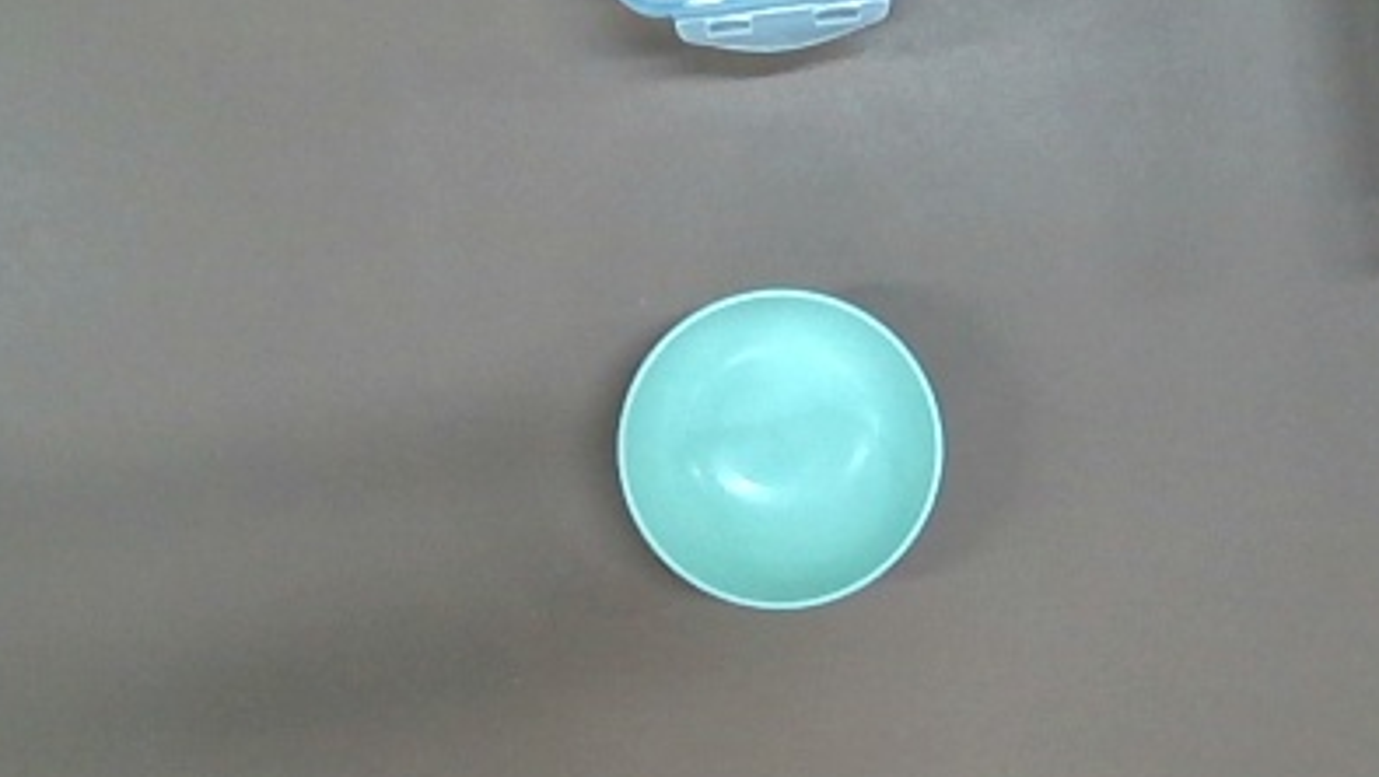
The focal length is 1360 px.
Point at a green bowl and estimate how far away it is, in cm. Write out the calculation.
Position in the image: (778, 421)
Edge pixels: (617, 449), (943, 449)
Span in pixels = 943 - 617 = 326 px
Physical span ≈ 14.0 cm
Depth = focal length × physical span / span in pixels = 1360 × 14.0 / 326 = 58.4 cm
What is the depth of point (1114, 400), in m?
0.600
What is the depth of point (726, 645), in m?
0.622
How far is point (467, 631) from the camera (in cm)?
62.3
